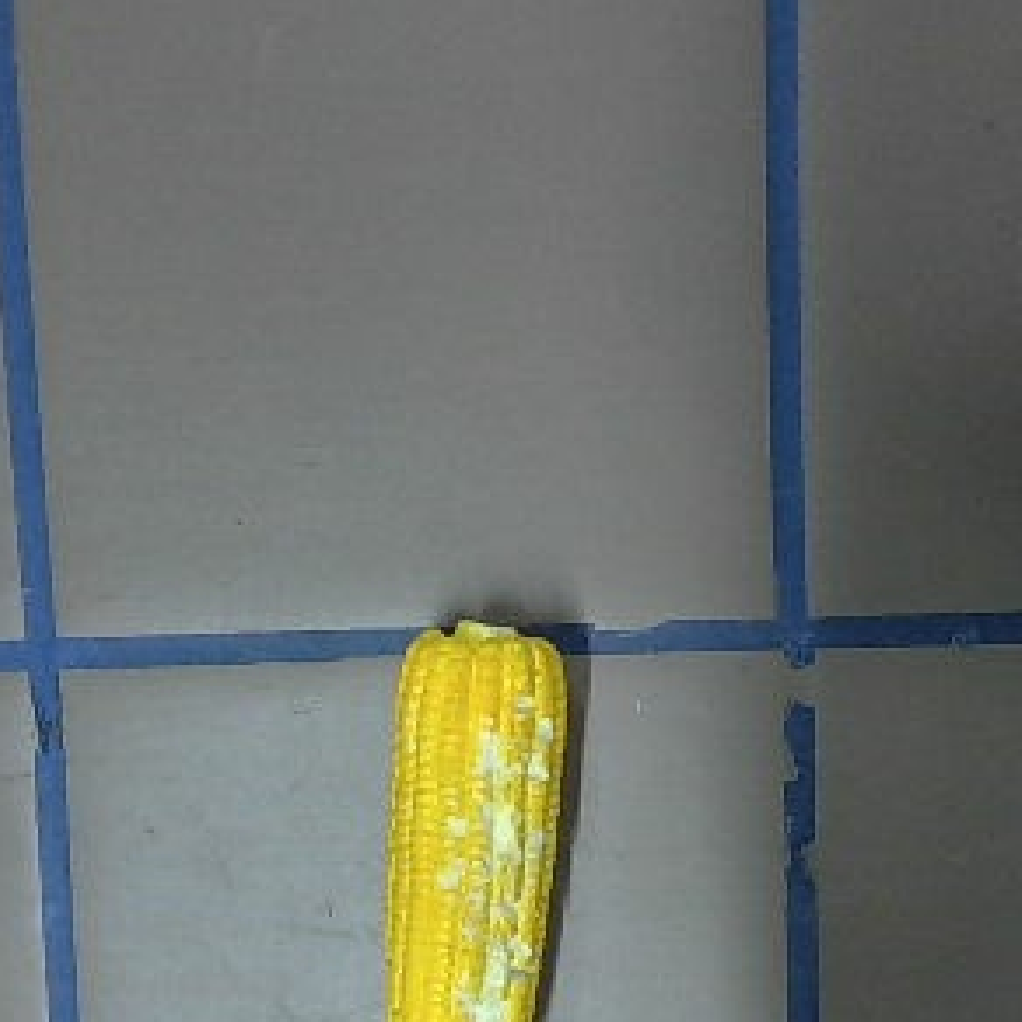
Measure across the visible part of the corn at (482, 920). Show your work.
Actual span ≈ 4.6 cm
Edges: (386, 914), (543, 925)
Apparent span = √((543 − 386)² + (925 − 914)²) = 157 px
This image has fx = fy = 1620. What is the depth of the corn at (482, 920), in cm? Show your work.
Depth = focal length × actual span / apparent span = 1620 × 4.6 / 157 = 47.5 cm
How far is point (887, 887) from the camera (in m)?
0.513
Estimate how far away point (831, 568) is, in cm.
50.3
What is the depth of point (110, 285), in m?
0.502
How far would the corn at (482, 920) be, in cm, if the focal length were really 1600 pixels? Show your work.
Depth = focal length × actual span / apparent span = 1600 × 4.6 / 157 = 46.9 cm
